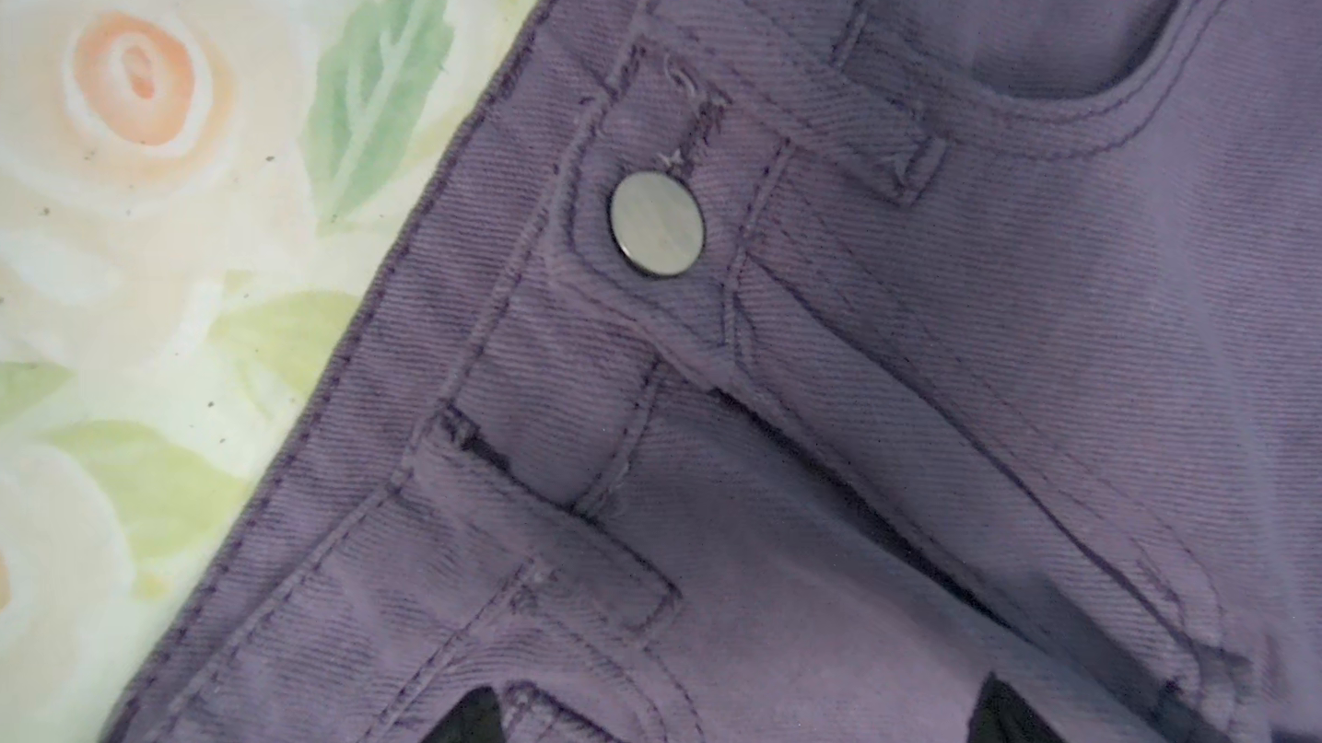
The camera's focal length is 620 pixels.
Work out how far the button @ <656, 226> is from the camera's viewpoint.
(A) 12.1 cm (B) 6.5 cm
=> A
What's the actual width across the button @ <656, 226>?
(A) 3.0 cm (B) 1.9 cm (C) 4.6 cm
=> B
